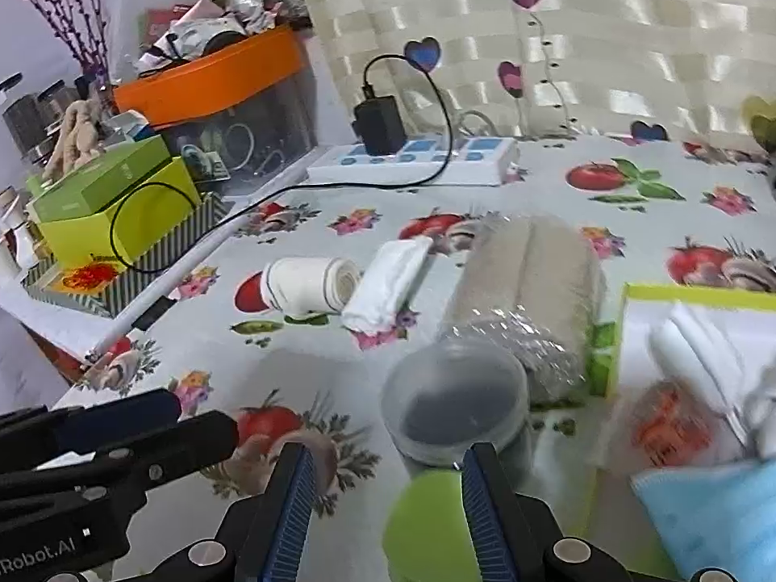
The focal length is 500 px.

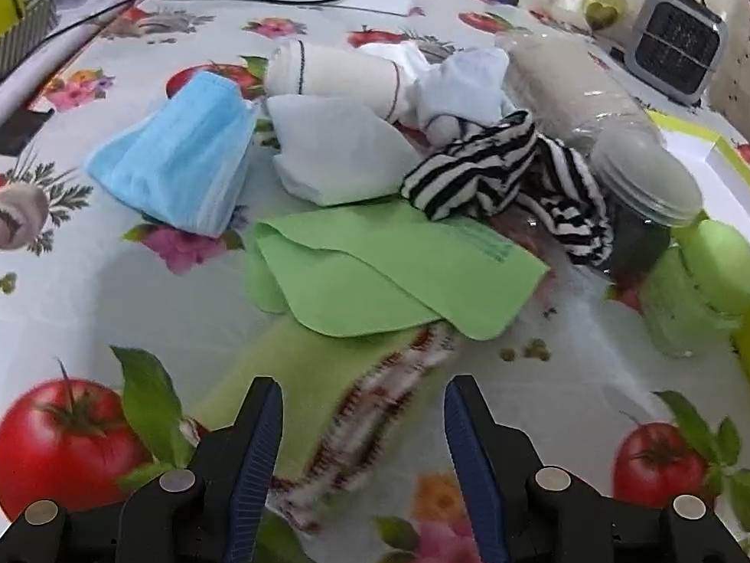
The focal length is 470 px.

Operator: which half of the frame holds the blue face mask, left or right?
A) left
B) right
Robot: A)
